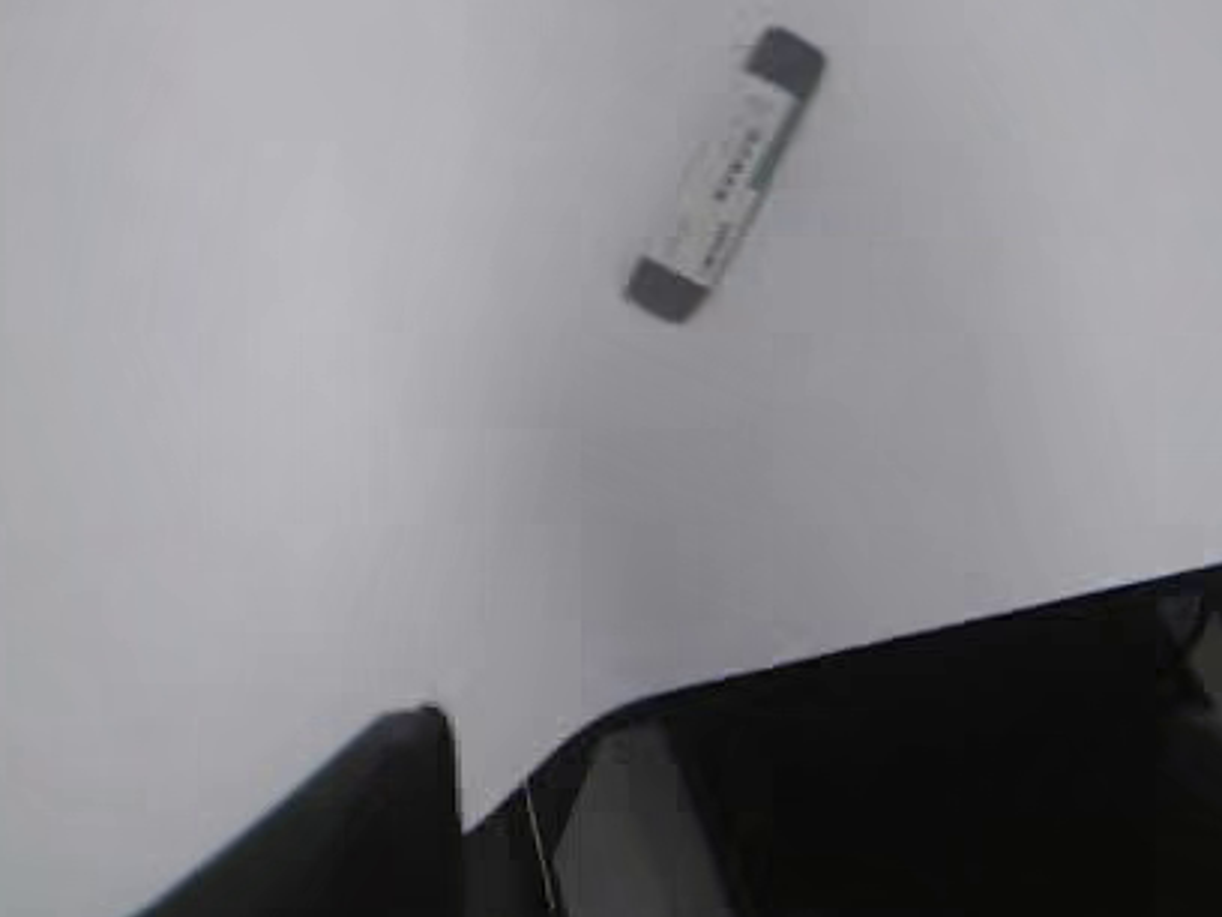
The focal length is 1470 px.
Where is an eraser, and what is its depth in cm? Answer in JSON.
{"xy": [735, 163], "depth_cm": 31.0}
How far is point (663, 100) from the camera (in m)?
0.32
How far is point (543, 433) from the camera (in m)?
0.32
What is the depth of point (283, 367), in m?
0.31
